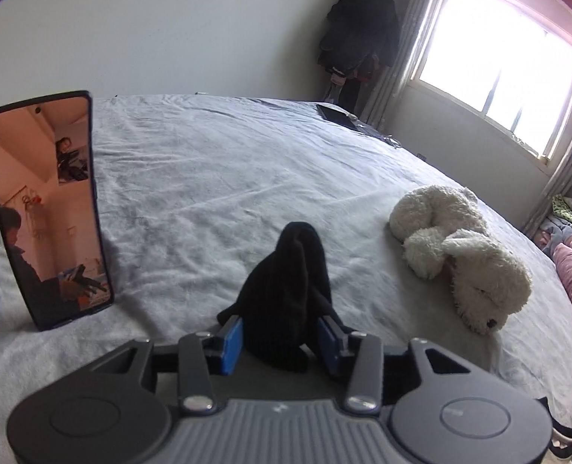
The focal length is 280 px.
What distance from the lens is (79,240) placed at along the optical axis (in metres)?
0.155

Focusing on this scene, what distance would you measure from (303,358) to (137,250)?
0.174m

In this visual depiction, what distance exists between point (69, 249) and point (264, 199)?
26.6cm

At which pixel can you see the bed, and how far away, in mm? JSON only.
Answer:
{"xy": [215, 186], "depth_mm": 369}

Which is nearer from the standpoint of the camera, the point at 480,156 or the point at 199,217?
the point at 199,217

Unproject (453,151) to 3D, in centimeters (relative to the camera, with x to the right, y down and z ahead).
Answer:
(138.0, -69.2, 195.1)

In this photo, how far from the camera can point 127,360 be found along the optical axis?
3.05 inches

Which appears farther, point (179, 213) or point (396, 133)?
point (396, 133)

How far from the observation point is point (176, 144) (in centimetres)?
45.0

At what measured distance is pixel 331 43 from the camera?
1.786 m

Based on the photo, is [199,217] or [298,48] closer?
[199,217]

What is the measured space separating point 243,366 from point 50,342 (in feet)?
0.481

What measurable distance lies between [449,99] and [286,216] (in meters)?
2.295

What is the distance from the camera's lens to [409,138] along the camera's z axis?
2155 millimetres

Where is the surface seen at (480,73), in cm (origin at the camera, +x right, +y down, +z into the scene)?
(166.5, -141.3, 168.2)

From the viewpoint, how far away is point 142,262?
22.5cm

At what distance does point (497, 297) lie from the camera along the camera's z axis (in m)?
0.276

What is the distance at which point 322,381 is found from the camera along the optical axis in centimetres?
18.2
